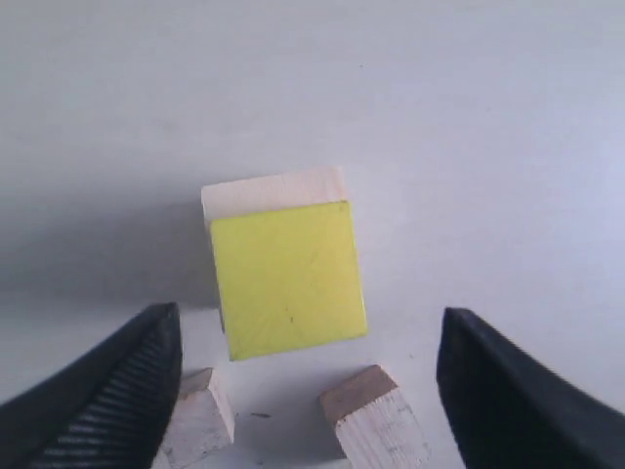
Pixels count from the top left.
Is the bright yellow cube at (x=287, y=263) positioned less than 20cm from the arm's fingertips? Yes
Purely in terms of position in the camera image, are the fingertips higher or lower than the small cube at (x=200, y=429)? Higher
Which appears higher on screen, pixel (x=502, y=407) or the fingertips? The fingertips
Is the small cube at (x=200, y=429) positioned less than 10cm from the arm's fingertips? No
